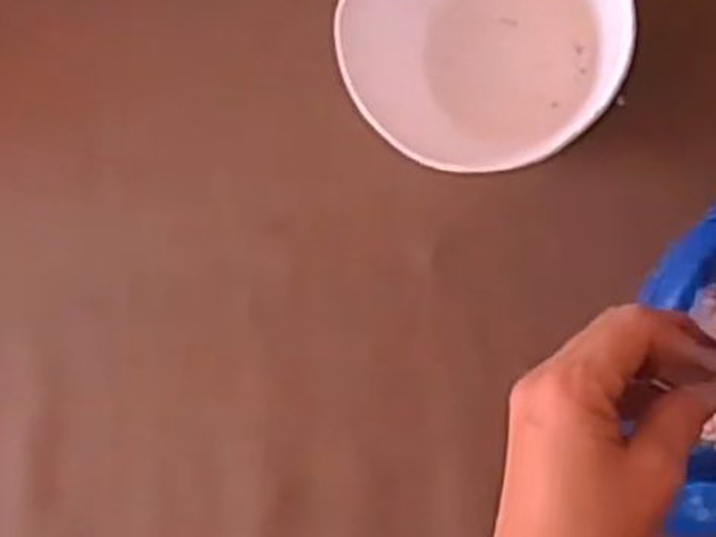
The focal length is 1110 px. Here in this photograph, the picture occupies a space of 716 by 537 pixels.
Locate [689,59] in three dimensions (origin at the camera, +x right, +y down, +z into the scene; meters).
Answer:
(0.161, -0.102, 0.523)

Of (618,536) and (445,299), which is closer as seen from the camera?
(618,536)

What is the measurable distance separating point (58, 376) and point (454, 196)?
0.229 m

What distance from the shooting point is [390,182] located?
0.551m

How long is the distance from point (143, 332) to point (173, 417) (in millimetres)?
46

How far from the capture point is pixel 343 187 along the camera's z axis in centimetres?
55.7

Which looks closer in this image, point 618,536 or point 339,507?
point 618,536

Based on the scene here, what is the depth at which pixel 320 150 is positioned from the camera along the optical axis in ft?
1.842

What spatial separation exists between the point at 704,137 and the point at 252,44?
233 mm

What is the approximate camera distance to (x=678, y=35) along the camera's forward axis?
1.715 feet

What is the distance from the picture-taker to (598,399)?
35.4 centimetres

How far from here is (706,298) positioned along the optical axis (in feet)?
1.520

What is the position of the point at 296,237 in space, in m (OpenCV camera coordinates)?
(-0.029, -0.016, 0.567)

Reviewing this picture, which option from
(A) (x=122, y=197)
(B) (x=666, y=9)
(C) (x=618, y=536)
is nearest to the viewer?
(C) (x=618, y=536)

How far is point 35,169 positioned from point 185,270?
0.097 meters

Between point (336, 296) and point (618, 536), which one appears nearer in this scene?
point (618, 536)

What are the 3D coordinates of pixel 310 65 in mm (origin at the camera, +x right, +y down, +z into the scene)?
(-23, -102, 566)

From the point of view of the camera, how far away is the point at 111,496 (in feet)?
1.943

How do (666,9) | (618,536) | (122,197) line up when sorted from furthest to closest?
(122,197) > (666,9) > (618,536)

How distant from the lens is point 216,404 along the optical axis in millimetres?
579

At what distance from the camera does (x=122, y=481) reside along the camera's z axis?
1.940 feet

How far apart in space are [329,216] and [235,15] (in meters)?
0.115

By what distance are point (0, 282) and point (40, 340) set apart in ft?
0.118
